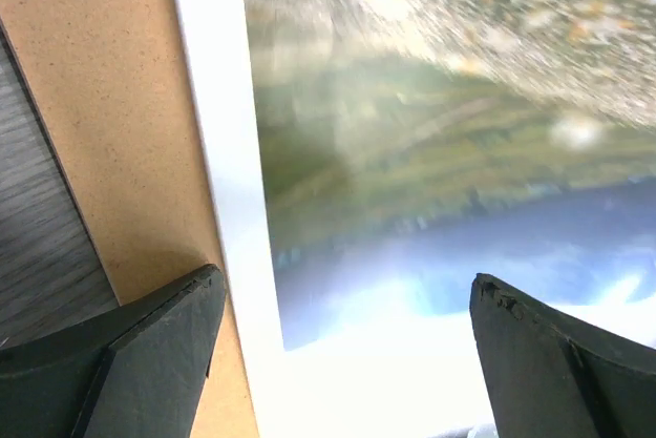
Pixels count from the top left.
Prompt: If you want to line up with the sheet at (519, 126), is it a left or a right move? Use a full sentence.
Response: The sheet at (519, 126) is positioned to the gripper's right.

Prompt: How far is it, along the gripper's heading, from the fingertips to the sheet at (519, 126) in centimetres? Use a full sentence.
Response: Along the gripper's pointing direction, the sheet at (519, 126) lies ahead of the fingertips by 6.7 cm.

